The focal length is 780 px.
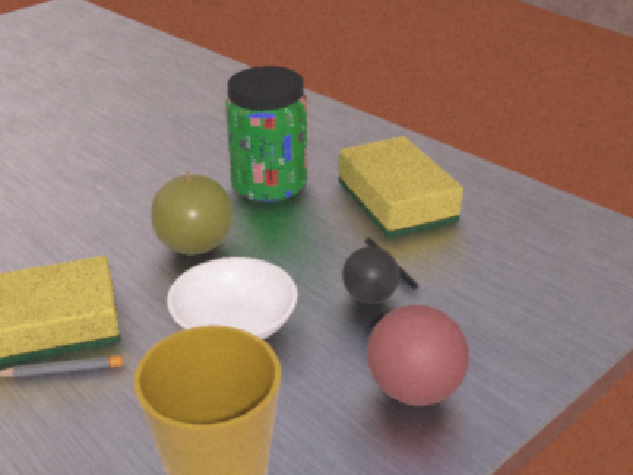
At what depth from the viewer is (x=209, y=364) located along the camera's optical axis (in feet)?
1.463

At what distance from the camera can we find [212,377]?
1.477 feet

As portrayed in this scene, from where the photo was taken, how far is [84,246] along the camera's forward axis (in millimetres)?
660

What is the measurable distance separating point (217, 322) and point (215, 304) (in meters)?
0.021

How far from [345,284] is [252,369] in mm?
161

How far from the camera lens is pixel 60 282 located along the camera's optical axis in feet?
1.852

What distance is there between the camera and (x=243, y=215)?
70.0 cm

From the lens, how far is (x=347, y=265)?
58.2cm

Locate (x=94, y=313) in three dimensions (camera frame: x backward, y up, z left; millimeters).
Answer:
(-537, -54, 157)

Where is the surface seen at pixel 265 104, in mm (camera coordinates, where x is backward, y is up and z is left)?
(-661, 113, 44)

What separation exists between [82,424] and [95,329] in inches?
3.01

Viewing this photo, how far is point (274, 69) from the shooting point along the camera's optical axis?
703 mm

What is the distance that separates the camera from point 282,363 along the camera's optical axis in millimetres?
541

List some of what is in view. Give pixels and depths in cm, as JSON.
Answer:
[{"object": "ball", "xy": [418, 355], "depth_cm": 47.3}, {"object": "jar", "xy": [266, 133], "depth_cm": 67.3}, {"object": "pencil", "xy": [62, 367], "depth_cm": 52.6}, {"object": "sponge", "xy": [37, 313], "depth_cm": 53.5}]

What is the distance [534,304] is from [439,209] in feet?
0.395
